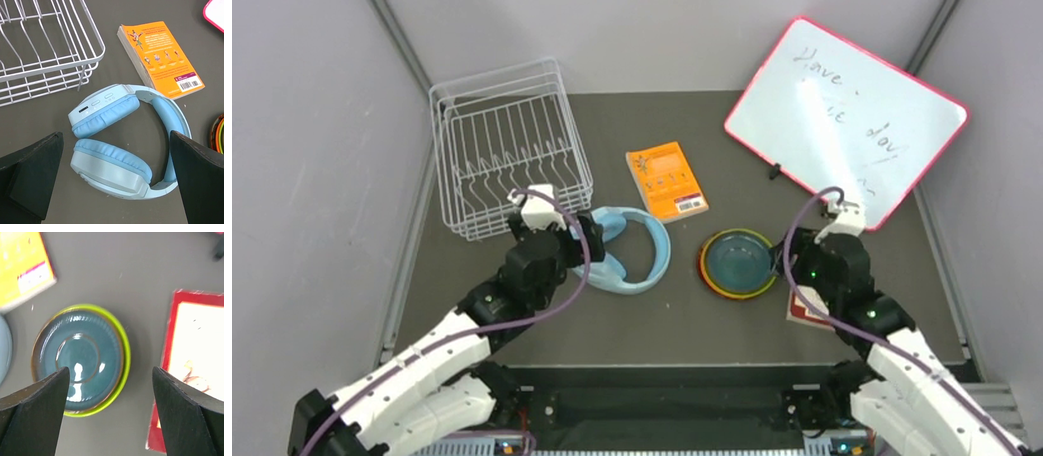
**lateral offset of the red-bordered card seen at (218, 372) from the gripper fingers in m?**
0.122 m right.

**How far away does the red-bordered card seen at (218, 372) sit from the point where this was shot in m?**
0.208 m.

